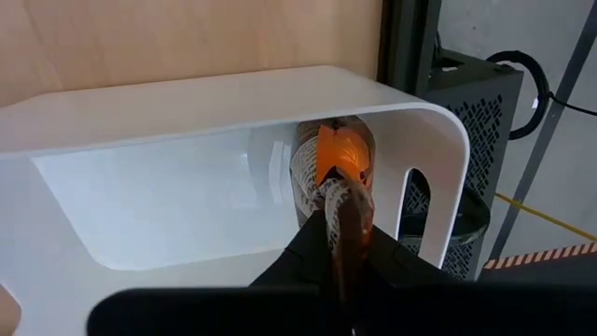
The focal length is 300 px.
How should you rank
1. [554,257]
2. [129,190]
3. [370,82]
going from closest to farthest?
[370,82] → [129,190] → [554,257]

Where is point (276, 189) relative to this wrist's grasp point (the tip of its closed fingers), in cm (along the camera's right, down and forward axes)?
(-2.5, -0.6, 7.9)

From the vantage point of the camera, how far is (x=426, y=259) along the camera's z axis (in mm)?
133

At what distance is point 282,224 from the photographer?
202 mm

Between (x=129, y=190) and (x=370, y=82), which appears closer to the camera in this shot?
(x=370, y=82)

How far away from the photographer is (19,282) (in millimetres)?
141

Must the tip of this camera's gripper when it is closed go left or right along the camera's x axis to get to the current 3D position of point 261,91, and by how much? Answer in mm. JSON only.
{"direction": "left", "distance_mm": 25}

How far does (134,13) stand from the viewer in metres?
0.131

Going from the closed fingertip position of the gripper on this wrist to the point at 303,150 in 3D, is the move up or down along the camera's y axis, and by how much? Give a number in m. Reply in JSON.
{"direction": "up", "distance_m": 0.026}

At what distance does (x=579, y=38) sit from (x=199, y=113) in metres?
1.506

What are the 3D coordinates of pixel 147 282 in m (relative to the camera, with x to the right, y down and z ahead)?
(-0.101, 0.074, 0.198)

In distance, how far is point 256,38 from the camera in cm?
14.5

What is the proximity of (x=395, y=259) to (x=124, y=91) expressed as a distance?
134 millimetres

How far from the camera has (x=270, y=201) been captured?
192 millimetres

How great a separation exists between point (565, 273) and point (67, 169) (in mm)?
2634

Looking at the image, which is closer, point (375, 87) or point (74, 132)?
point (74, 132)

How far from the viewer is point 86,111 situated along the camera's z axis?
4.22 inches

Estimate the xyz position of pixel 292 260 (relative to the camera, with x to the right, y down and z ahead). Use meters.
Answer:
(-0.002, 0.020, 0.067)

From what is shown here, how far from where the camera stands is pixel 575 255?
1829 millimetres

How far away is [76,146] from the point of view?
0.255ft

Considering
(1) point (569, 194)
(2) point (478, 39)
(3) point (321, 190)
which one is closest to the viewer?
(3) point (321, 190)

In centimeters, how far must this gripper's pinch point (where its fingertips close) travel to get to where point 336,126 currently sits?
3.4

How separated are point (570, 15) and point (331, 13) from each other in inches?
53.26

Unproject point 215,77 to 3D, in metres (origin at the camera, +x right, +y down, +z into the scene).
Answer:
(-0.041, -0.045, 0.147)

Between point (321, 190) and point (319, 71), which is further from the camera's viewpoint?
point (319, 71)

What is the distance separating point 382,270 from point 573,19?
145.3cm

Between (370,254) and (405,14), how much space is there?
116 millimetres
